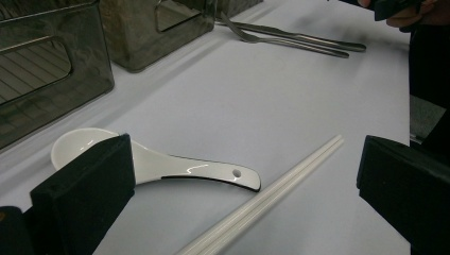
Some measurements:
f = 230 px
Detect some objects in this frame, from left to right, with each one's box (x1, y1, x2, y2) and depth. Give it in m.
- transparent gray plastic bin: [0, 0, 114, 149]; 0.224 m
- white ceramic spoon: [51, 128, 261, 191]; 0.159 m
- transparent gray plastic bin: [100, 0, 217, 72]; 0.211 m
- white chopstick: [177, 135, 343, 255]; 0.141 m
- silver metal fork: [221, 12, 349, 58]; 0.316 m

